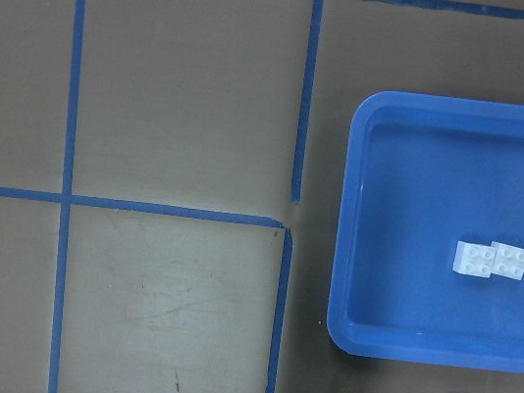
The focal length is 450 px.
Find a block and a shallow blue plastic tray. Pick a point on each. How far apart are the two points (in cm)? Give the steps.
Block: pixel (472, 259), depth ≈ 46.6 cm
Shallow blue plastic tray: pixel (444, 171), depth ≈ 47.7 cm
Difference across the image ≈ 9.5 cm
Depth difference = 47.7 − 46.6 = 1.1 cm
Straight-line distance = √(difference across the image² + depth difference²) = √(9.5² + 1.1²) = 9.6 cm
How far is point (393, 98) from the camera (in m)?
0.440
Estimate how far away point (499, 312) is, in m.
0.492
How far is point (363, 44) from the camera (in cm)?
46.6
